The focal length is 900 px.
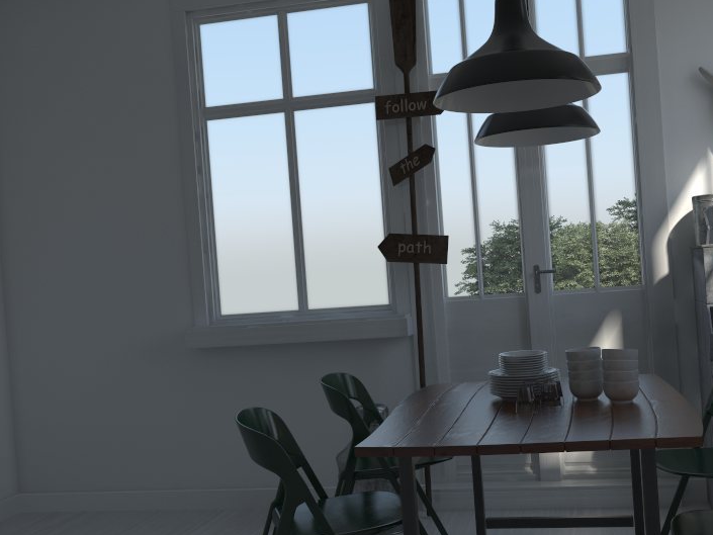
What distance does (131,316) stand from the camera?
20.3 ft

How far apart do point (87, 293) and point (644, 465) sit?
14.9ft

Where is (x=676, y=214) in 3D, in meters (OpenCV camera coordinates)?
(1.91, -0.32, 5.26)

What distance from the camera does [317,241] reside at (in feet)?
19.4

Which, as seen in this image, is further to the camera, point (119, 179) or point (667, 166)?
point (119, 179)

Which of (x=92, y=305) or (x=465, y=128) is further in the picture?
(x=92, y=305)

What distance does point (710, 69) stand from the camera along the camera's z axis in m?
5.20

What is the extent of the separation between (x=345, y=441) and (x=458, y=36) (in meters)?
2.68

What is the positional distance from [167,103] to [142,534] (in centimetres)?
278

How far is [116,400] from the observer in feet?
20.5

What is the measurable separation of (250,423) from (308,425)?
231 centimetres

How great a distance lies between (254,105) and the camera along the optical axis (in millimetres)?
6006

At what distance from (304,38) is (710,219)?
111 inches

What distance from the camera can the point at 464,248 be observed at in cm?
566

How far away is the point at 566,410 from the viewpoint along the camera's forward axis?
3356mm

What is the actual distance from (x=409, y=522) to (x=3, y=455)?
4323mm

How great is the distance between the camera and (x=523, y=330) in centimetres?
555

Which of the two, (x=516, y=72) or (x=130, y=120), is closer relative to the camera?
(x=516, y=72)

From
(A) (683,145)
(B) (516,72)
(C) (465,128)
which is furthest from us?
(C) (465,128)

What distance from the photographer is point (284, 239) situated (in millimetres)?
5971

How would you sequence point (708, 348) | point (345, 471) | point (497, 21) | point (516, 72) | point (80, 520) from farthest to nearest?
point (80, 520) > point (708, 348) > point (345, 471) > point (497, 21) > point (516, 72)

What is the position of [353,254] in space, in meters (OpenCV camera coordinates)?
(-0.02, -0.08, 5.85)

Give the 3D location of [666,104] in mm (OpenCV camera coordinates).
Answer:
(1855, -974, 5267)
